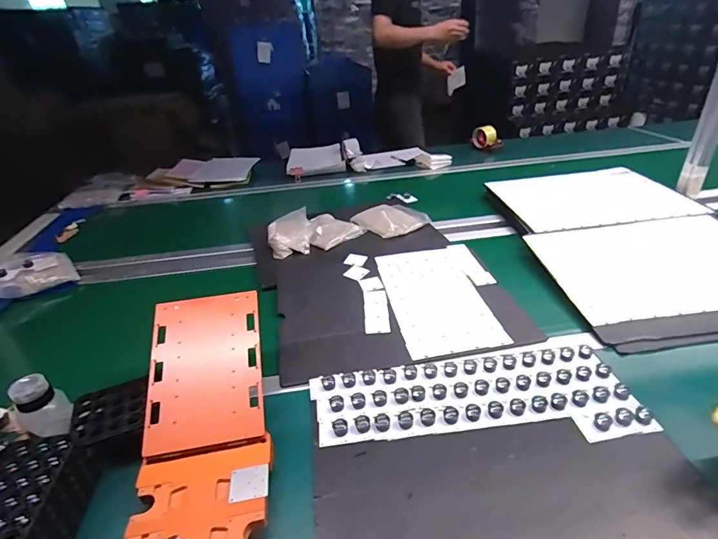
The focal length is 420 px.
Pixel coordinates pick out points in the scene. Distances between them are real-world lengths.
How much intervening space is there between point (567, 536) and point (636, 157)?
149.5 cm

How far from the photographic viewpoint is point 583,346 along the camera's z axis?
71.3 centimetres

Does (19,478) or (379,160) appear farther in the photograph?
(379,160)

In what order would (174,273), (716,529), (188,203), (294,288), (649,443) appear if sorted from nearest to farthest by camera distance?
1. (716,529)
2. (649,443)
3. (294,288)
4. (174,273)
5. (188,203)

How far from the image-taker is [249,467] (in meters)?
0.541

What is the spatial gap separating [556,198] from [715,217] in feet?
1.195

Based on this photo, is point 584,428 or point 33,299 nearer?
point 584,428

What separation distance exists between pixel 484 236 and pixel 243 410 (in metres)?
0.771

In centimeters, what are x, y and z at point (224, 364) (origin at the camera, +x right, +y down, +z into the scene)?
(-20.1, 14.1, 62.1)

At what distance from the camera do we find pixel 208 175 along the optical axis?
5.029ft

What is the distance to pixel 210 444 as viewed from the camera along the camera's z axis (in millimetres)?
565

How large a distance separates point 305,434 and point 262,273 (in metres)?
0.516

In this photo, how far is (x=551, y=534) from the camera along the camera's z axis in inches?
19.08

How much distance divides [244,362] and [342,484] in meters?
0.222

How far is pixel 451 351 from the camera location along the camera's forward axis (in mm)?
741

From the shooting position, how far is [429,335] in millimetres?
785

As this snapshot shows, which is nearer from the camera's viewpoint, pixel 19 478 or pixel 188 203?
pixel 19 478

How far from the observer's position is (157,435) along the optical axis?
0.567 metres

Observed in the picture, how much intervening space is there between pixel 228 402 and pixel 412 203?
92.7 centimetres

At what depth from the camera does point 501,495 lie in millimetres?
522

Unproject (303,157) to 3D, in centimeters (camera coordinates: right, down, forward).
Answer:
(-22.7, -46.1, 170.7)

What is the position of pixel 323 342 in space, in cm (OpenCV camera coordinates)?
(-6.6, 13.7, 78.1)

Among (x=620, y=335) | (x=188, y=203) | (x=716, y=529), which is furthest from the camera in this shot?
(x=188, y=203)
